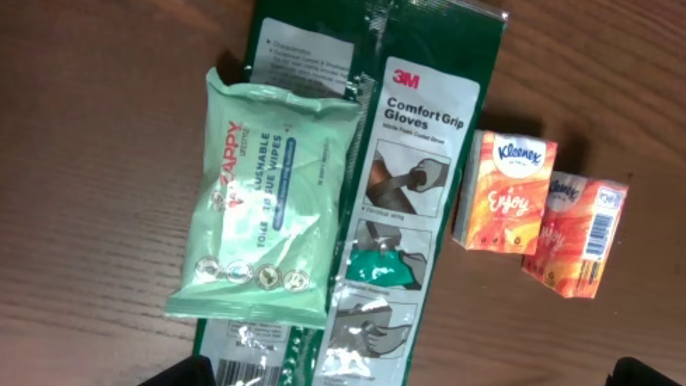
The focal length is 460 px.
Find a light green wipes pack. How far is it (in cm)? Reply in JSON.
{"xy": [278, 135], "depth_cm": 22.6}
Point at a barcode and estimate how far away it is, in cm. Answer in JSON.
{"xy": [246, 381], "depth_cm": 27.2}
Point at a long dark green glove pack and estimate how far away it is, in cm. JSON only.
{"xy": [368, 38], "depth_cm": 25.0}
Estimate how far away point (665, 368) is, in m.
0.392
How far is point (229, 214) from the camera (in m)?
0.229
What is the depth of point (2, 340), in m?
0.243
